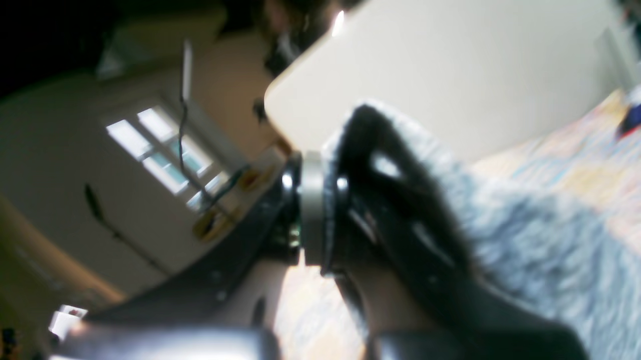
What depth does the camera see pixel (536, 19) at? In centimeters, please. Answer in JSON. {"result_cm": 50.3}
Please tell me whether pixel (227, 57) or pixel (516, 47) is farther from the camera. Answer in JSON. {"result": "pixel (227, 57)"}
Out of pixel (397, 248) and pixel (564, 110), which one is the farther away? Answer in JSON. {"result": "pixel (564, 110)"}
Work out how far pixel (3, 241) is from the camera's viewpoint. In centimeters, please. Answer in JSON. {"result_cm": 246.1}
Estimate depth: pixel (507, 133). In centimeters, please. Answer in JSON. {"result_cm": 62.0}
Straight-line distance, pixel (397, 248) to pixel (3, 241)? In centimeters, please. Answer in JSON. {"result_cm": 382.6}
